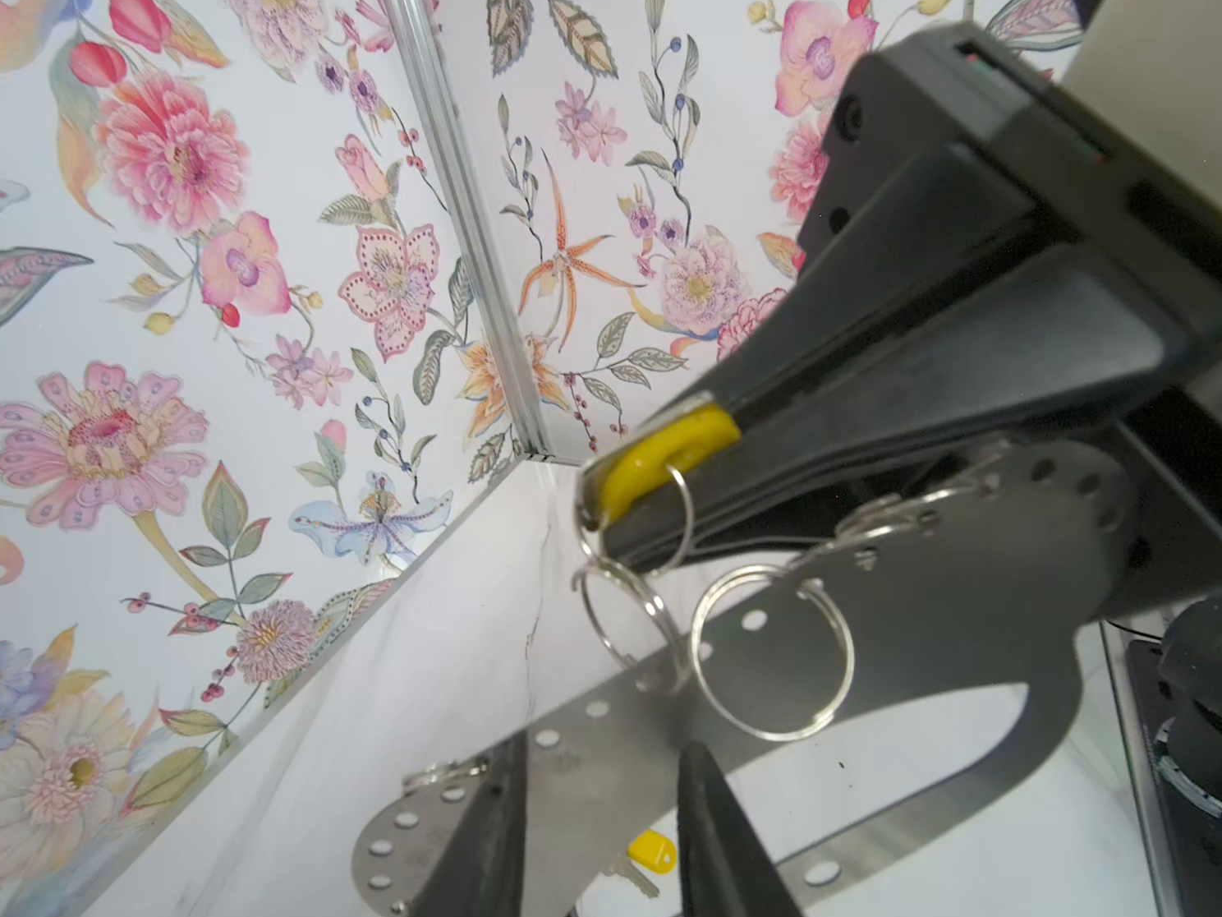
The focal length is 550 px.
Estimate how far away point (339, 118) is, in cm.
64.1
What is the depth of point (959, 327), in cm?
7.8
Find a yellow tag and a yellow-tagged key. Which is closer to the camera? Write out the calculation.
Yellow tag: pixel (695, 436), depth: about 7.8 cm
Yellow-tagged key: pixel (651, 854), depth: about 39.8 cm
Depths: 7.8 < 39.8
Answer: yellow tag
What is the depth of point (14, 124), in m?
0.426
